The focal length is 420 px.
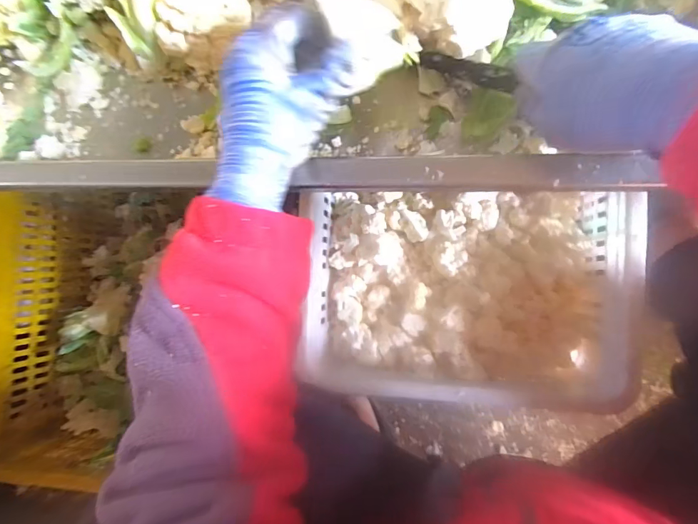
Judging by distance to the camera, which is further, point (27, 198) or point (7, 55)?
point (27, 198)

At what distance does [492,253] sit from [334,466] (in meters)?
0.30

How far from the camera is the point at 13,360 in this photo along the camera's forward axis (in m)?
0.59

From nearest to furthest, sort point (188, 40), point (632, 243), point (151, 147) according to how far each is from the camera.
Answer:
1. point (188, 40)
2. point (151, 147)
3. point (632, 243)

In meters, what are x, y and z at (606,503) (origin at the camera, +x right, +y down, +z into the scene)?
(0.202, 0.189, 0.329)

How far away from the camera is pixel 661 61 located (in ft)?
0.65

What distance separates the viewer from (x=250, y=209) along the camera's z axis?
0.24 metres

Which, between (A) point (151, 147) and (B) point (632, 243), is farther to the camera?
(B) point (632, 243)

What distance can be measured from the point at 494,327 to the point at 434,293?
83mm

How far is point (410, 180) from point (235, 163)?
0.12 meters

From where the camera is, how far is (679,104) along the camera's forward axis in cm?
19.1

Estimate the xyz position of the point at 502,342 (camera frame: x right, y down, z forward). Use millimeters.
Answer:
(181, 95, 496)

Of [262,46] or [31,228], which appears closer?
[262,46]

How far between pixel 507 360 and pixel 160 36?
49.5cm

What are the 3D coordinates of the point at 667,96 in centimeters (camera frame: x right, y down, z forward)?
(14.7, -7.6, 19.4)

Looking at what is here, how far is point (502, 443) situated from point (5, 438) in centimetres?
74.3

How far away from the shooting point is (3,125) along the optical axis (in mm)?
396

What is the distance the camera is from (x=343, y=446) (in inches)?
14.72

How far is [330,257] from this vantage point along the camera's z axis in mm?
554

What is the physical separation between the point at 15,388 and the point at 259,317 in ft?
1.86

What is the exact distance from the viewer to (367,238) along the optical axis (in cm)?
54.1

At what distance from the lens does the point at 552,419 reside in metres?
0.69

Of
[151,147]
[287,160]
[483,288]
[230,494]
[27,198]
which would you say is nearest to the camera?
[230,494]
